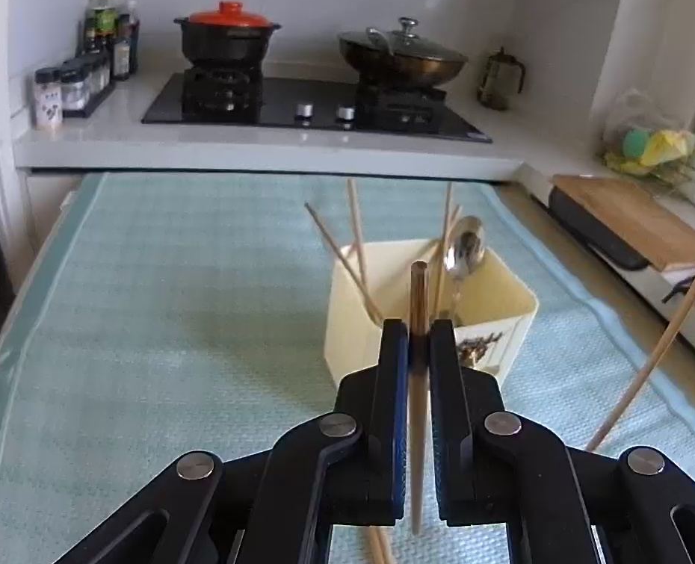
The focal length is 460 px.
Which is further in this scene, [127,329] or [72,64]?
[72,64]

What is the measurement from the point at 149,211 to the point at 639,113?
1081 millimetres

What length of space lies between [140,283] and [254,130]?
418 millimetres

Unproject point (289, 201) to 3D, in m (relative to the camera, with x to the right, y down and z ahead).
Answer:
(-0.095, -0.129, 0.739)

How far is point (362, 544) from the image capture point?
31.8 cm

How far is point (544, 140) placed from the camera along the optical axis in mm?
1060

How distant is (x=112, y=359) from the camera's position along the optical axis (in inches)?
16.71

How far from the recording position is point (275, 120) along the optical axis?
875 millimetres

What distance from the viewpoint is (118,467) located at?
335 mm

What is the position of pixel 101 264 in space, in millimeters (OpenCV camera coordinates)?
(-321, -13, 540)

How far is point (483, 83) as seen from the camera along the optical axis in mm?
1317

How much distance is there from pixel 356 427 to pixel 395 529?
0.302 meters

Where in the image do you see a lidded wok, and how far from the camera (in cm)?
(403, 60), 89.5 cm

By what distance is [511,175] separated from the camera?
2.996 ft

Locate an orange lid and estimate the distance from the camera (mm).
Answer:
[229,16], 854 mm

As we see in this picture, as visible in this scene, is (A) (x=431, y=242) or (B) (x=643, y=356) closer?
(A) (x=431, y=242)

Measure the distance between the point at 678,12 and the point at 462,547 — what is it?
4.031 ft

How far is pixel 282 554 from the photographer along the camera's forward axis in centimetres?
6.0

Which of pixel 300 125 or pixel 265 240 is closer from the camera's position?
pixel 265 240

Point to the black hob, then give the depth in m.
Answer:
(313, 110), 0.960 m
